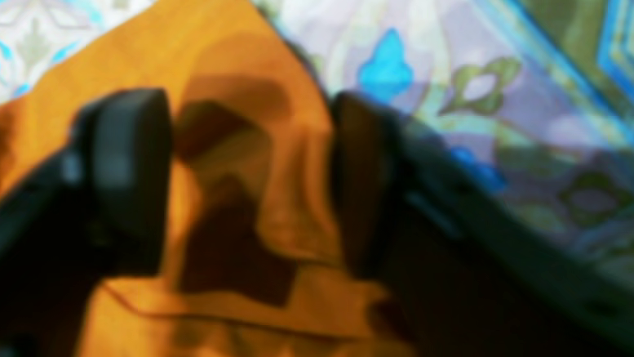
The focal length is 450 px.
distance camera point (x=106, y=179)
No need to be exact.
8 cm

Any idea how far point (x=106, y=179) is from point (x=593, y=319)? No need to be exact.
8 cm

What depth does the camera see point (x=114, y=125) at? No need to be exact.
8 cm

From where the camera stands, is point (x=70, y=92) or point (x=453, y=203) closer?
point (x=453, y=203)

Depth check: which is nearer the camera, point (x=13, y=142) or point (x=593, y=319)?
point (x=593, y=319)

